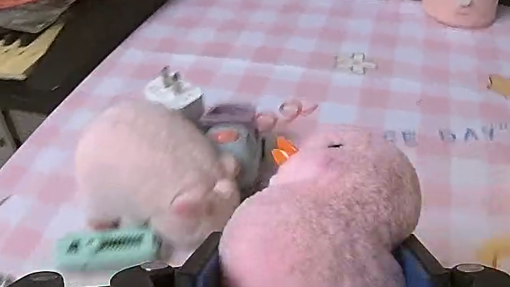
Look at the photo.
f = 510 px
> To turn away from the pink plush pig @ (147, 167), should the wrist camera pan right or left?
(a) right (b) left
a
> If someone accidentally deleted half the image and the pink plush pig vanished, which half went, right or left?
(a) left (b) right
a
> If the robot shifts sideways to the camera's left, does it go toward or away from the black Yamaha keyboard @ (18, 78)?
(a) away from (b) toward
b
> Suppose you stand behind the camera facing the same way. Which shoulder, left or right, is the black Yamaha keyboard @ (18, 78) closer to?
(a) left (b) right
a
